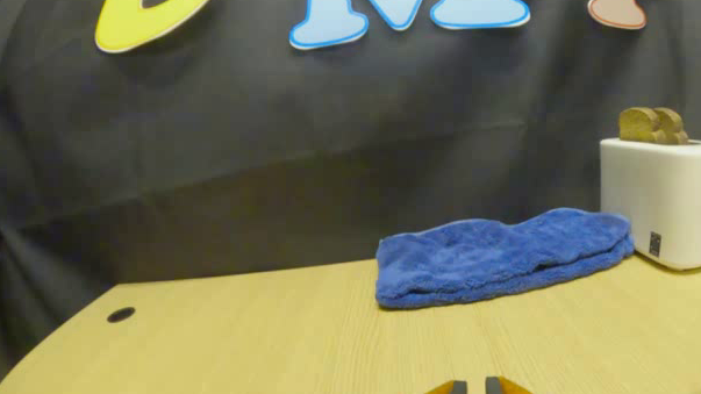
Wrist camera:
As far as I can tell, point (681, 223) is 28.2 cm from the camera.
Point (695, 167) has a depth from the camera of 26.1 cm.
The camera is separated from point (334, 37) by 51.9 cm.
